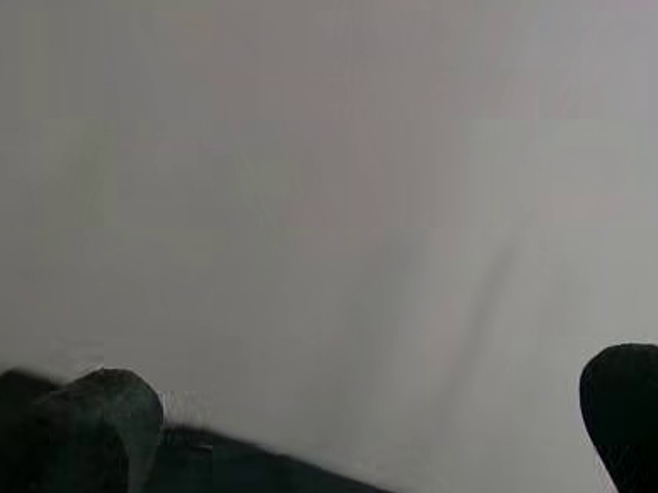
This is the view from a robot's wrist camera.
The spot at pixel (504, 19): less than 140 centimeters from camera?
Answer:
yes
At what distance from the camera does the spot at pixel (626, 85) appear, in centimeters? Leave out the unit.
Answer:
85.2
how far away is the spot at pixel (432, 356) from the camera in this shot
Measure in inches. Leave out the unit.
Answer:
33.5
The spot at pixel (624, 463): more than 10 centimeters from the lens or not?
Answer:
no
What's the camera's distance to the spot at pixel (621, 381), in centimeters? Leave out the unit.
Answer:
9.0
